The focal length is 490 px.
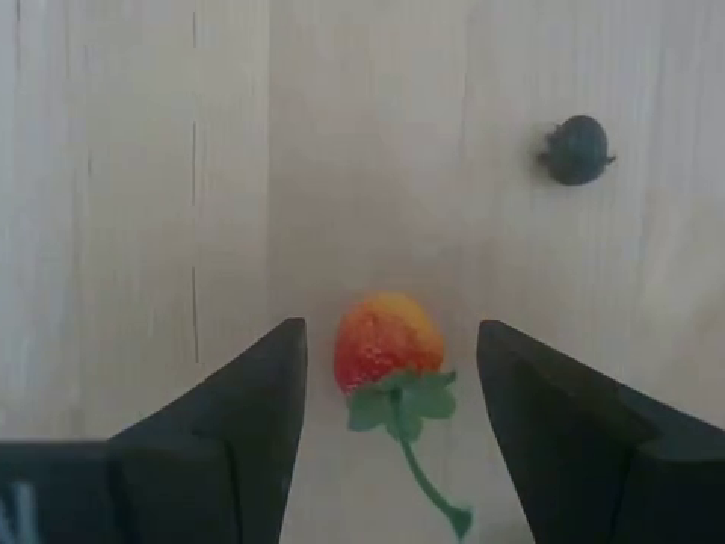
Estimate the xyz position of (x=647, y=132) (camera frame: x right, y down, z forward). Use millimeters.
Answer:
(70, -34, 123)

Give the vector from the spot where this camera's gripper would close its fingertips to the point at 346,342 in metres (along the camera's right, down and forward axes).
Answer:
(-0.009, -0.003, 0.002)

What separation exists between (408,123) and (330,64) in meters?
0.023

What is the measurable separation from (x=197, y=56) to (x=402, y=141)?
0.052 m

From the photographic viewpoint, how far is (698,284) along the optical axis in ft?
0.423

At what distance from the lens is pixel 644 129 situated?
12.3 cm

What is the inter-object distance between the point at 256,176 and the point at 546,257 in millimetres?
74

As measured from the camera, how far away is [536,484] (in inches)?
3.22

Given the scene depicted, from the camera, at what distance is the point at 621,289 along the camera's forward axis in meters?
0.127

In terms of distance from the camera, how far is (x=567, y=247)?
0.409 ft

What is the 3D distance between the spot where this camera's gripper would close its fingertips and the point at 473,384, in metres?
0.030

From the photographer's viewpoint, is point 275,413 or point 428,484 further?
point 428,484

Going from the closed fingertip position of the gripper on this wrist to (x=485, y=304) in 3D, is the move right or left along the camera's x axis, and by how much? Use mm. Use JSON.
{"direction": "right", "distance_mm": 26}

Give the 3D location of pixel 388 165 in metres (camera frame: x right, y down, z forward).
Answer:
(0.006, -0.026, 0.118)

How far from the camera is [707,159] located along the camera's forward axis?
0.411ft

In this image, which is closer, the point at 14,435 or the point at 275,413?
the point at 275,413

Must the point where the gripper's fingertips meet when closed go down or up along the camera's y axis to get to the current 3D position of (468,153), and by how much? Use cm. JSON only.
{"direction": "up", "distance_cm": 4.7}

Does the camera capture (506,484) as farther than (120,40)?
Yes

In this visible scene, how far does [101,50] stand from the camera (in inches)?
4.31

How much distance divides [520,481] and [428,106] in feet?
0.273

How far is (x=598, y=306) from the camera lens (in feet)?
0.418

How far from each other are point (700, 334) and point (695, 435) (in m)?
0.082

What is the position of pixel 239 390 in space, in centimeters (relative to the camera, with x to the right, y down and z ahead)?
(-1.9, 1.8, 7.3)

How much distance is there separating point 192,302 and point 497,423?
75 millimetres

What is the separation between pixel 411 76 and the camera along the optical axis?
0.116 metres
